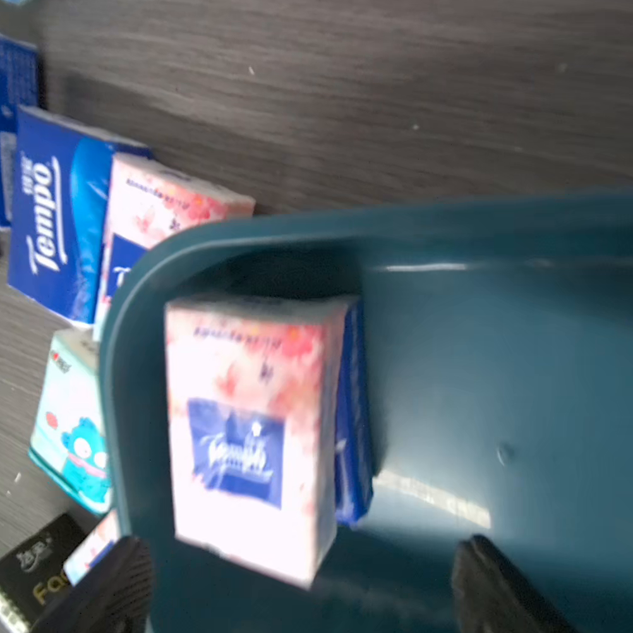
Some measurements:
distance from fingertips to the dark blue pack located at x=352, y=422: 5.6 cm.
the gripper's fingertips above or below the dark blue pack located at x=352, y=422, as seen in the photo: Below.
